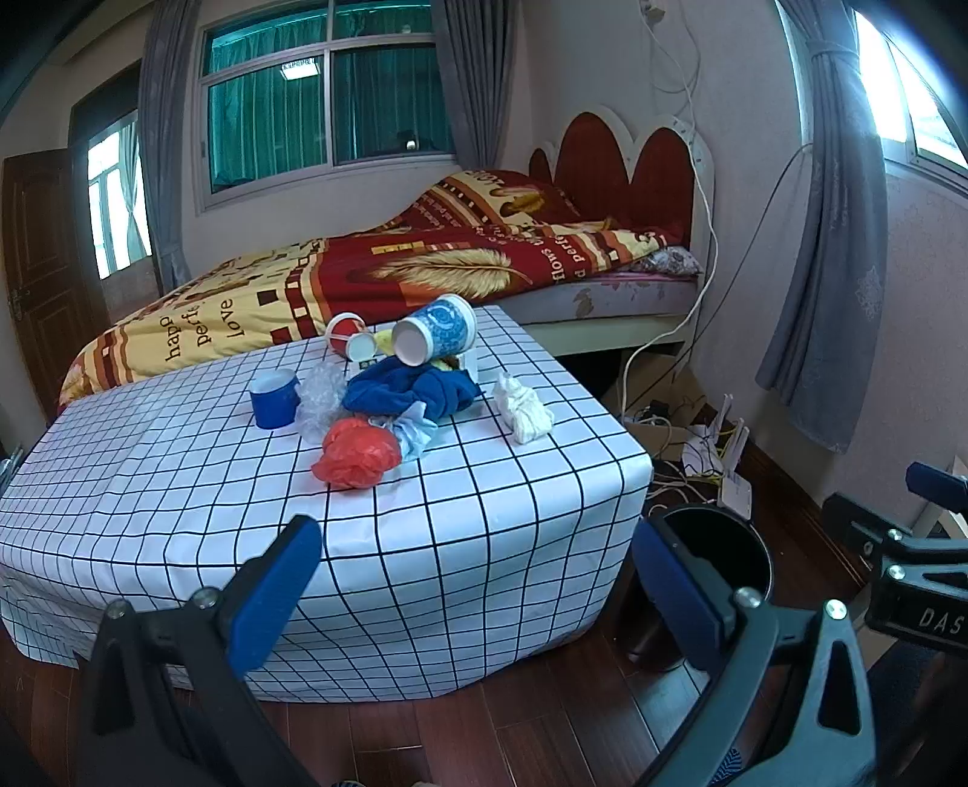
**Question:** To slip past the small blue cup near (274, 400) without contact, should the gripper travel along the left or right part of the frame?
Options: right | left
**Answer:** right

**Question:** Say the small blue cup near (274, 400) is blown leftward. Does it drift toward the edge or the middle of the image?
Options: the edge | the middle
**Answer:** the edge

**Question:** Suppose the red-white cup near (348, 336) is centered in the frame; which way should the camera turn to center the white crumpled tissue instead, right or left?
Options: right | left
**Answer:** right

